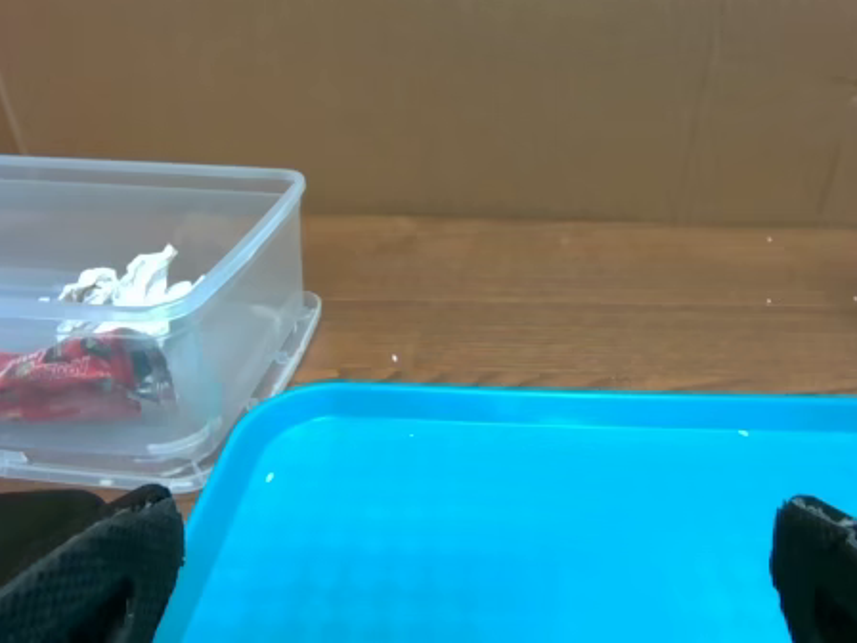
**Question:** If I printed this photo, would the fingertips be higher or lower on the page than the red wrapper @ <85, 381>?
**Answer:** Lower.

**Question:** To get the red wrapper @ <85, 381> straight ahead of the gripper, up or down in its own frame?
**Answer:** Down.

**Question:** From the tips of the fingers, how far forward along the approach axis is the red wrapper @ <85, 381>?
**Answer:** 181 millimetres.

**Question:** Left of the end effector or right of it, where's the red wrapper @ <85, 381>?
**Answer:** Left.

